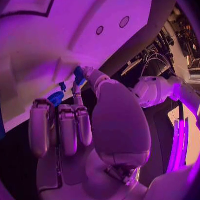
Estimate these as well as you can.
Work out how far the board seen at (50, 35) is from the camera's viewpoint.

around 4.1 centimeters

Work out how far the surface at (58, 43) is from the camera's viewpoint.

around 5.6 centimeters

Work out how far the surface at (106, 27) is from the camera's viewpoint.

around 7.3 centimeters

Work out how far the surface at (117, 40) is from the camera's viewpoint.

around 12.6 centimeters

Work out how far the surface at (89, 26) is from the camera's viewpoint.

around 5.8 centimeters

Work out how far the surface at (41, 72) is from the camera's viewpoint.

around 6.7 centimeters

